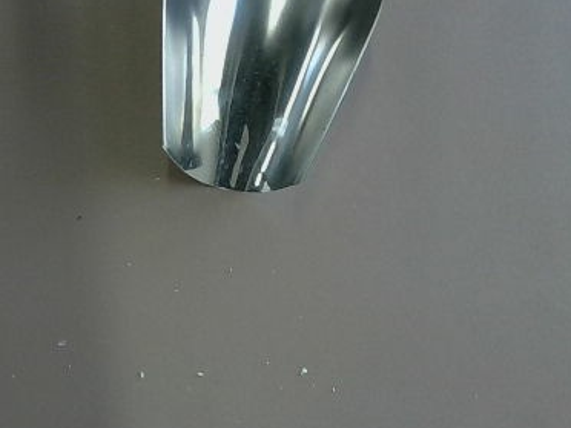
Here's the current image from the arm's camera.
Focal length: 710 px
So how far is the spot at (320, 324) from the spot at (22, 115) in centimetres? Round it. 18
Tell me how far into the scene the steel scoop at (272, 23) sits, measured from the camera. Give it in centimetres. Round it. 32
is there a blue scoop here Nope
